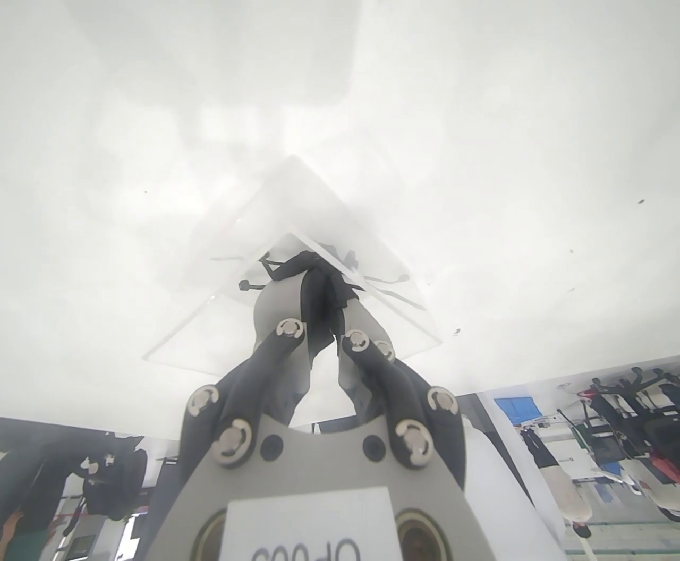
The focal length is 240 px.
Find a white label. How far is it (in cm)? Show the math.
Position in the image: (336, 525)
Edge pixels: (225, 524), (394, 524)
Size in pixels = 394 - 225 = 169 px
Actual size: about 3.4 cm
Depth = focal length * actual size / size in pixels = 240 * 3.4 / 169 = 4.8 cm
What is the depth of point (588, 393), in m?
2.758
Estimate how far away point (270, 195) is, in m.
0.097
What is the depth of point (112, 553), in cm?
301.0
